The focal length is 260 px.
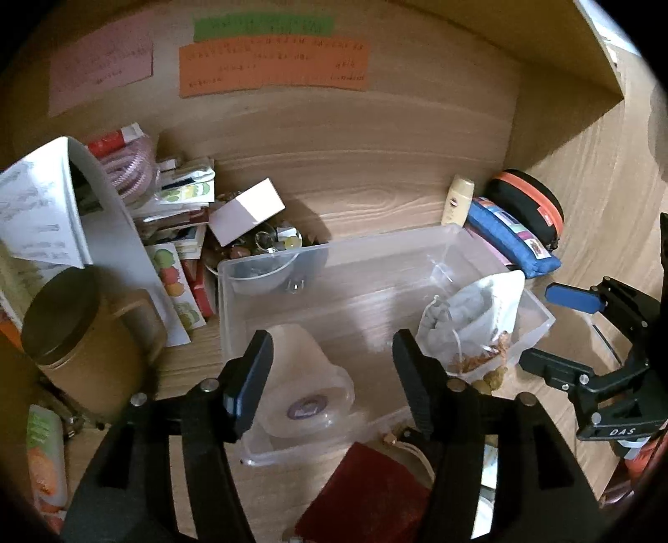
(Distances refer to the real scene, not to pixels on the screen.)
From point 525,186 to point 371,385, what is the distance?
1.227 feet

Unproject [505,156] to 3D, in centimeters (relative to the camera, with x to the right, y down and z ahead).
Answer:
(33.3, -22.0, 37.9)

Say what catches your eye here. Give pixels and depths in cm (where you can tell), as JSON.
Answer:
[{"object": "white drawstring pouch", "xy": [472, 318], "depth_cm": 19.2}, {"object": "dark red velvet pouch", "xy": [372, 493]}, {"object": "lidded brown mug", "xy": [84, 334]}, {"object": "back panel", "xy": [376, 146], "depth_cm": 30.2}, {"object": "small box", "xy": [246, 209], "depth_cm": 22.1}, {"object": "clear plastic bin", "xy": [539, 322]}]

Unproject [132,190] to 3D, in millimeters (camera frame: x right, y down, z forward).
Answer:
(-154, -61, 145)

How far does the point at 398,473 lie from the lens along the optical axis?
0.368 ft

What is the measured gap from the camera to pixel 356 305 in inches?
10.77

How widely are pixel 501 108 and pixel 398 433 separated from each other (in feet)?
1.634

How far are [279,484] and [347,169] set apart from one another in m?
0.337

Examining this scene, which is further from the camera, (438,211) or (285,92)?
(438,211)

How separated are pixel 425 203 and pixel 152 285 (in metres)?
0.388

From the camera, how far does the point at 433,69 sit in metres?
0.246

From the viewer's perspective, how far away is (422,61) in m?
0.235

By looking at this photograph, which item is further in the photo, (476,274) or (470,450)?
(476,274)

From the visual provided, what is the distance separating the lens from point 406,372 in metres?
0.092

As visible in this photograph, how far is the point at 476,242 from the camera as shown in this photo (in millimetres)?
246

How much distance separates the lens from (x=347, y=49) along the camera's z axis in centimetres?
20.7

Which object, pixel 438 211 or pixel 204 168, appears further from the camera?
pixel 438 211

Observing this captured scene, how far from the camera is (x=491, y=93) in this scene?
288mm
